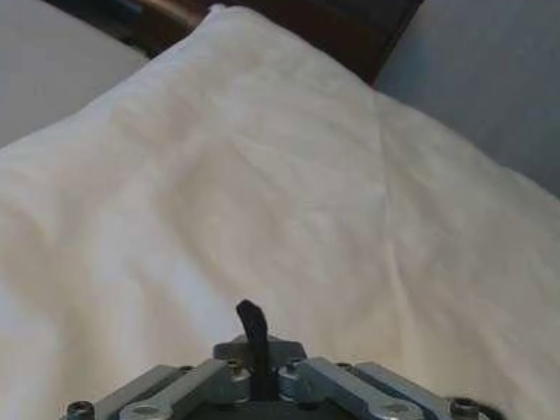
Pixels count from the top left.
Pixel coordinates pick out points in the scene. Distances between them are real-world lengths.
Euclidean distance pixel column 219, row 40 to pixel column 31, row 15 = 0.453 m
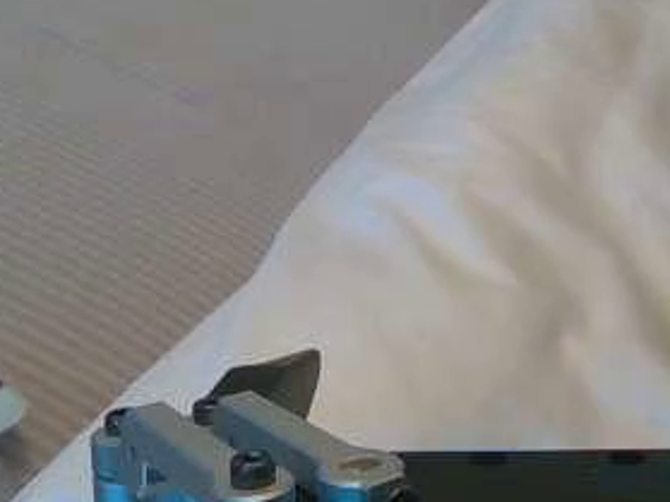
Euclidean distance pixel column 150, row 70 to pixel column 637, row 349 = 0.545 m
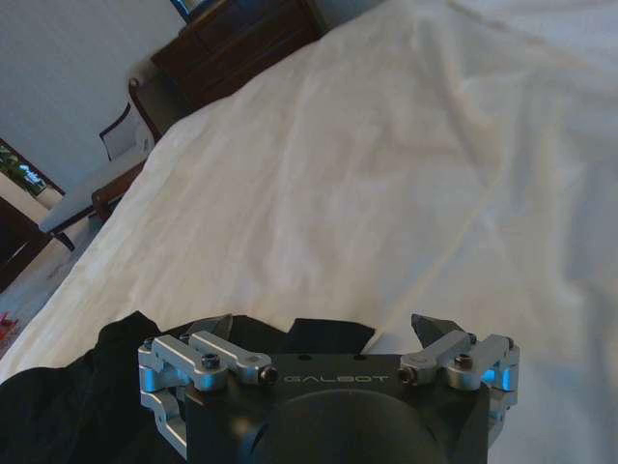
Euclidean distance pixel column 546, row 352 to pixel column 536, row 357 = 0.006 m
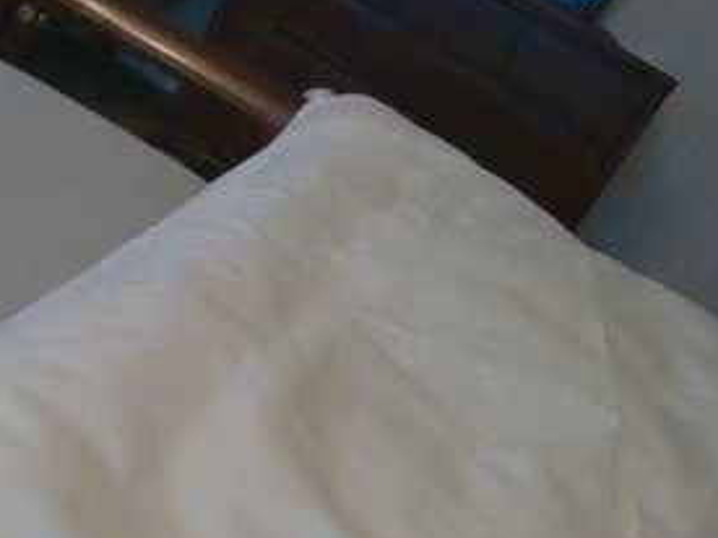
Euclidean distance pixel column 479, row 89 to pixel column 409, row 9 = 0.277 m
